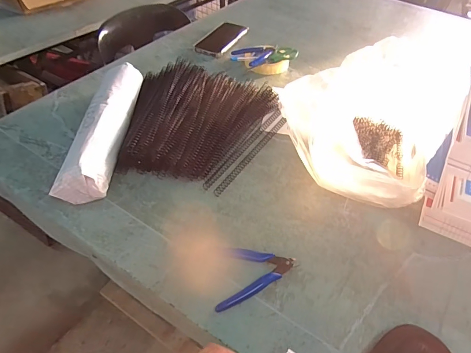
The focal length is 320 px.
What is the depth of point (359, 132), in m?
0.506
